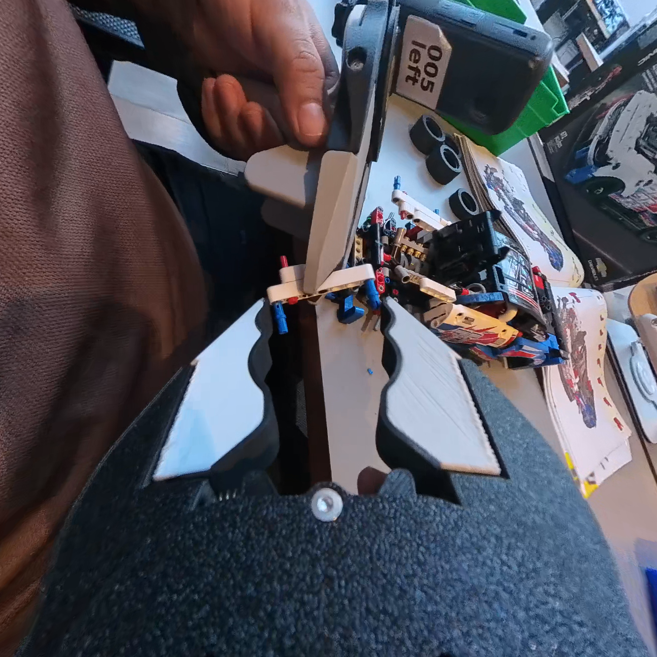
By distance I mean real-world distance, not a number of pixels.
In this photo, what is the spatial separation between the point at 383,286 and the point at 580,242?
2.028 feet

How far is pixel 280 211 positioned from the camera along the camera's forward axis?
0.165 meters

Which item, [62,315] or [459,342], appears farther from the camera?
[459,342]

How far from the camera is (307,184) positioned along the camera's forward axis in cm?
13.5

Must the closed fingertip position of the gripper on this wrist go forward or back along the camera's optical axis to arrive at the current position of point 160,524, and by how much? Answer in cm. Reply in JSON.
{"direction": "back", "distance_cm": 10.1}

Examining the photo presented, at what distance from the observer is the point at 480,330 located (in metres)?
0.240

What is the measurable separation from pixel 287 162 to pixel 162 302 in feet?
0.324

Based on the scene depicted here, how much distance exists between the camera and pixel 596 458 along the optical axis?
0.363 m

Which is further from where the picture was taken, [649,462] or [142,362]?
[649,462]

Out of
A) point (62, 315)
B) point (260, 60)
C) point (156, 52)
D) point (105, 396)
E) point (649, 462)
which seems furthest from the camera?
point (649, 462)

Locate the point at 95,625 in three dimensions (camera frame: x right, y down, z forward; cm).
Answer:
(-3.2, 4.1, 3.8)

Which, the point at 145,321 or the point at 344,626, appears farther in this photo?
the point at 145,321

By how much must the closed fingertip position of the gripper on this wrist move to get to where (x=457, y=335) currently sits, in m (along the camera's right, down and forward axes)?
(0.113, 0.020, 0.088)

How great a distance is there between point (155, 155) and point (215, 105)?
7.55 inches

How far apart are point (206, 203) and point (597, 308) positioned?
55.6cm

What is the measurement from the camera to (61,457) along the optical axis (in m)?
0.109

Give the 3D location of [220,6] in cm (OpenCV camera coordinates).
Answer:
(-5.4, -16.0, 13.7)

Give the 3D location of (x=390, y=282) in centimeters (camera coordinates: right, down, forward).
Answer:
(5.2, -3.8, 22.8)

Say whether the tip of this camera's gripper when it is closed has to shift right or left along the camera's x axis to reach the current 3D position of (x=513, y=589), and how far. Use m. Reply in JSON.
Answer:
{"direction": "right", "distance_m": 0.029}

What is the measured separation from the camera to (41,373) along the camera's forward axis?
3.68 inches

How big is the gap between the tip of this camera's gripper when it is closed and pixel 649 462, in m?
0.641

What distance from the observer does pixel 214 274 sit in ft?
0.918

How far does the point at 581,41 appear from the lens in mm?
1591

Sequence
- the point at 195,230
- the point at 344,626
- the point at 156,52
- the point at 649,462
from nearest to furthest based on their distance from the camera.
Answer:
the point at 344,626, the point at 156,52, the point at 195,230, the point at 649,462

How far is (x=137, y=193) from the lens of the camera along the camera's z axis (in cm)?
13.4

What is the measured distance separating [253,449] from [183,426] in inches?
0.76

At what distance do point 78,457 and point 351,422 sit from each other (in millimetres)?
150
